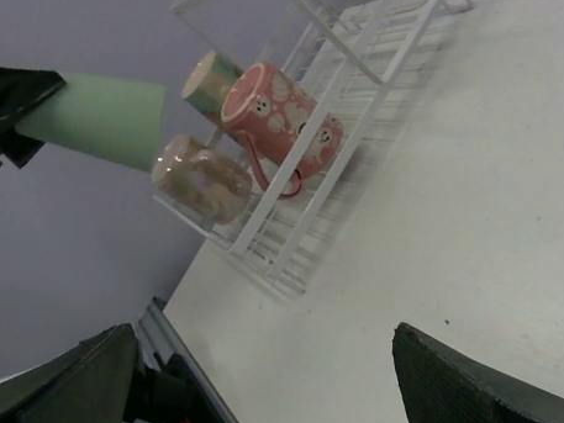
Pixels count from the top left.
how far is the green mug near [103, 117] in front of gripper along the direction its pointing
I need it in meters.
0.293 meters.

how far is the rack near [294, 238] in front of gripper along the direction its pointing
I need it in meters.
0.270 meters.

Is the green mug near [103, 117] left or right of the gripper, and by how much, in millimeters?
Left 146 millimeters.

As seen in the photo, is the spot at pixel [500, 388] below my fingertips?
Yes.

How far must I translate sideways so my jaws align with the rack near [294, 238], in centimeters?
Right 3.1 centimeters.

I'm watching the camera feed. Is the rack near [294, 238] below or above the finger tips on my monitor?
Above.

